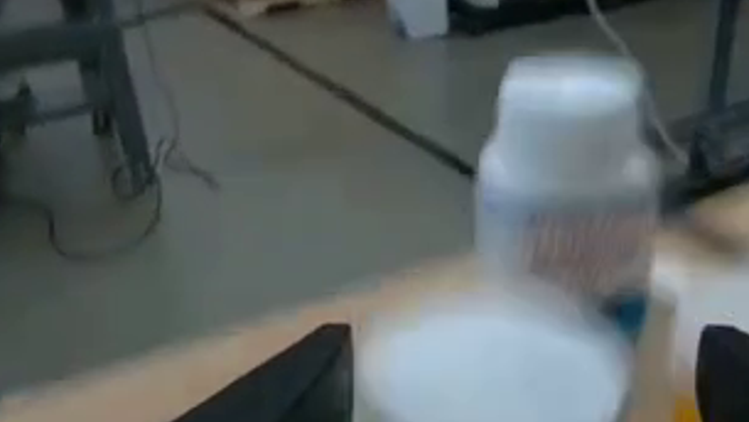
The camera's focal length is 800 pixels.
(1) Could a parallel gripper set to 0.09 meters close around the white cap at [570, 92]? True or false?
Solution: true
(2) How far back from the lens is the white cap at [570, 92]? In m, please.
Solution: 0.22 meters
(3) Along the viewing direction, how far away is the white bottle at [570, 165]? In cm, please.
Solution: 21 centimeters
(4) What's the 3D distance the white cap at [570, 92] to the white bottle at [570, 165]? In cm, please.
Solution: 2 centimeters
